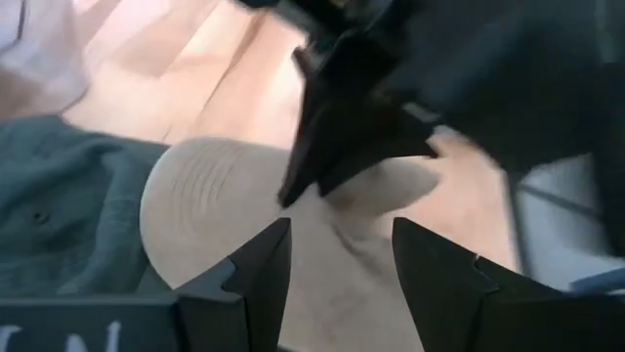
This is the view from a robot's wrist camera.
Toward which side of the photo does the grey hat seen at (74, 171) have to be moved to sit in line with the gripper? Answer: Right.
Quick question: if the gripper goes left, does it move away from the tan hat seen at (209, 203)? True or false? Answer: False.
